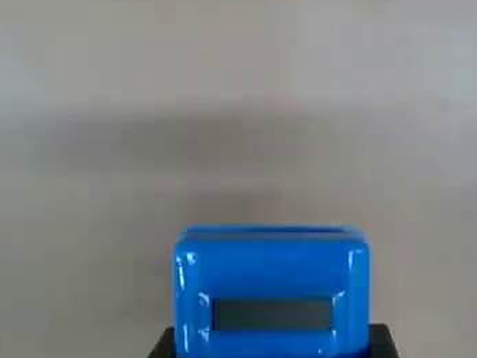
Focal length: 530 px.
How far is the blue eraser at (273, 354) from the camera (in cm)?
13.4
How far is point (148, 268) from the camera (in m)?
0.30
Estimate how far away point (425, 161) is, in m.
0.28
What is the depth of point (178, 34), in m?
0.28
